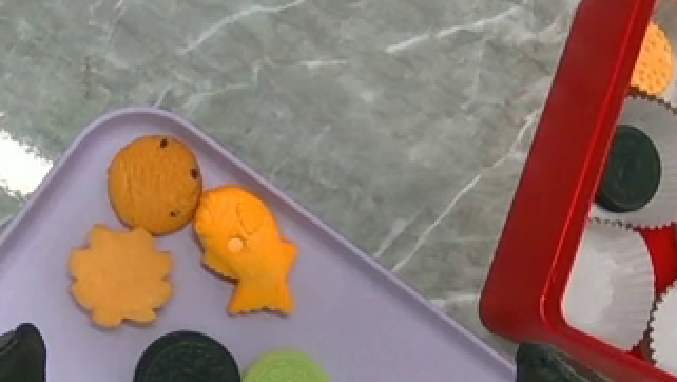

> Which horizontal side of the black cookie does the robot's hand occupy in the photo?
right
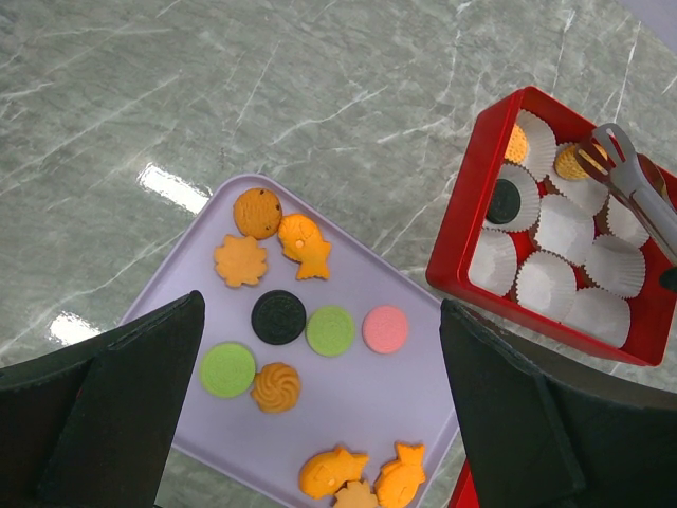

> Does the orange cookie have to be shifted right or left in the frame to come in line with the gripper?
right
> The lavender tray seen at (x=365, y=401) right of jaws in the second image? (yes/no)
Yes
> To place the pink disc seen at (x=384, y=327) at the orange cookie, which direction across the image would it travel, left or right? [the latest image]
left
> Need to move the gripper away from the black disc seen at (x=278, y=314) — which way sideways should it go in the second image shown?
right
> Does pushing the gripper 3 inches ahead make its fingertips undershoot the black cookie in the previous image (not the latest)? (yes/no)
Yes
